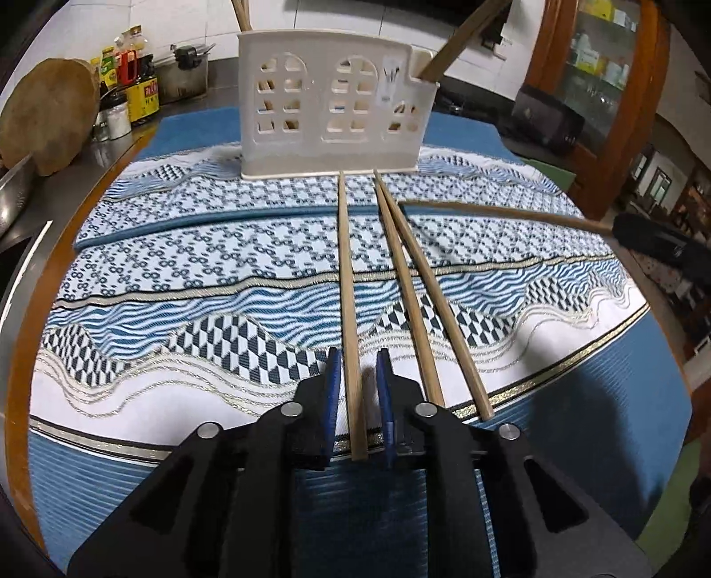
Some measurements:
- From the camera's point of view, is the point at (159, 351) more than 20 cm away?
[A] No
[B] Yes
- A
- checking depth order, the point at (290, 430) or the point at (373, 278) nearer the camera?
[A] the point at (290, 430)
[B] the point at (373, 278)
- A
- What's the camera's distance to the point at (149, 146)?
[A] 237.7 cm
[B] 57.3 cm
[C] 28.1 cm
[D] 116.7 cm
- C
